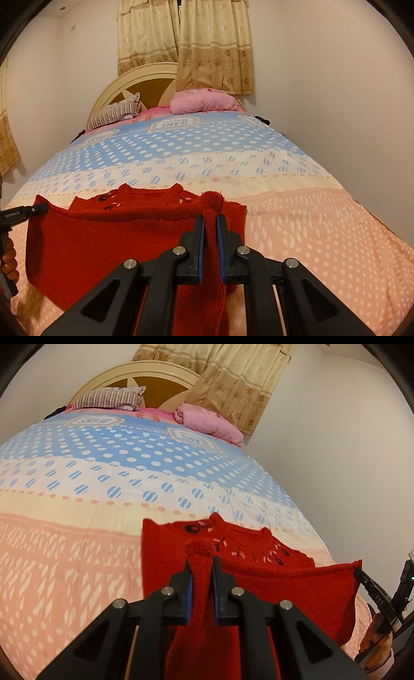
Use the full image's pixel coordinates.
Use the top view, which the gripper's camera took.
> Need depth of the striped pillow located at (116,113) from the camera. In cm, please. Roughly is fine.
134
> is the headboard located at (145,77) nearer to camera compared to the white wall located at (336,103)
No.
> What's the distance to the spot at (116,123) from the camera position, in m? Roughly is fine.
1.29
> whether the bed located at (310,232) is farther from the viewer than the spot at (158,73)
No.
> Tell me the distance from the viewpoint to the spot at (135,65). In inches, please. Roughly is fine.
53
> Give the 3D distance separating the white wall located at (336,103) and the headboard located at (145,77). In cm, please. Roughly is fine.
193
